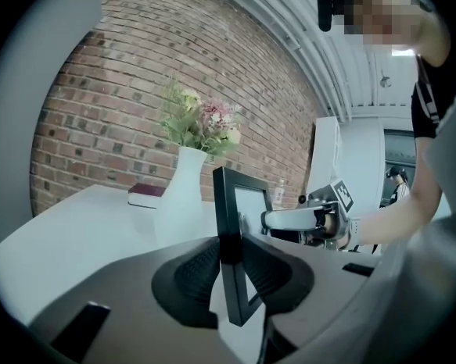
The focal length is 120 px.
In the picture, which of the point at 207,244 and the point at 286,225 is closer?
the point at 207,244

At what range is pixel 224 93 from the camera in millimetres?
580

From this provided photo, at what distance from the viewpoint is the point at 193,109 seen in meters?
0.176

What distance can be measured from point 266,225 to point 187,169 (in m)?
0.165

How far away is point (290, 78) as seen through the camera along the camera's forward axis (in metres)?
0.891

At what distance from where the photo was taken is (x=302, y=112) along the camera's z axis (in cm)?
111.0

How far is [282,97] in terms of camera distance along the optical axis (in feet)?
2.838

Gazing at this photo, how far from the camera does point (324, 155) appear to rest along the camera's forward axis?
1131mm

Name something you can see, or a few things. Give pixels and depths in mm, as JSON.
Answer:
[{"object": "book", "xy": [146, 195], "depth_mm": 349}, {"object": "vase", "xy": [182, 194], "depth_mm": 210}]

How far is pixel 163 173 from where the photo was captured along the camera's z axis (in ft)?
1.664

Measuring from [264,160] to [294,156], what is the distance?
19.32 inches

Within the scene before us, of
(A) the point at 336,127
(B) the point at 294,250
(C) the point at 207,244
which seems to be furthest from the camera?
(A) the point at 336,127

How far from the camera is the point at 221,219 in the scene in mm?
109

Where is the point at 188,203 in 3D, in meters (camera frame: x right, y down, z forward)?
(-0.072, 0.039, 0.213)

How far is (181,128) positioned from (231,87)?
2.091 ft

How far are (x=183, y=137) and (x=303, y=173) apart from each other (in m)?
1.502

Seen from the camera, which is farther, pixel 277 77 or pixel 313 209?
pixel 277 77

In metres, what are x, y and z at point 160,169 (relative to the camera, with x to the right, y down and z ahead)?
(-0.307, -0.056, 0.498)
